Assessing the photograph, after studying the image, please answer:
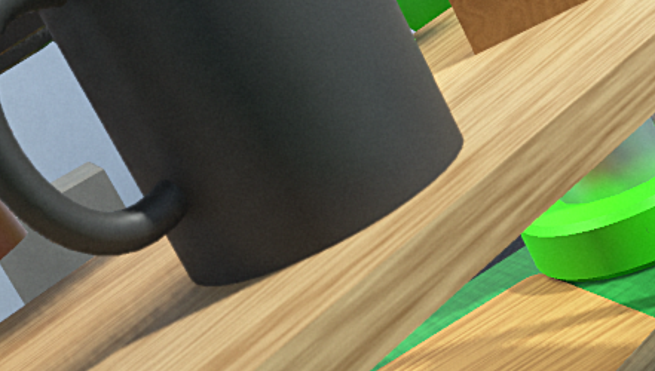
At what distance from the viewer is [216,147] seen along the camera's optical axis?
0.278m

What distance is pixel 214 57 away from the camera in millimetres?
272

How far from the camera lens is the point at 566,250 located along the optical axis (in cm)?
67.0

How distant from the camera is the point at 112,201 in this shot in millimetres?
1719

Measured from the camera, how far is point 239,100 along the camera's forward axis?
27.4cm

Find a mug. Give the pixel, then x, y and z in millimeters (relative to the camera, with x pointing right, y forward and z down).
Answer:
[208,66], at (-25, 272, -25)

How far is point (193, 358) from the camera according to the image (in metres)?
0.258

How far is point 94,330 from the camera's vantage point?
316mm

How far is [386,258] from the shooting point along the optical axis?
25.7 cm
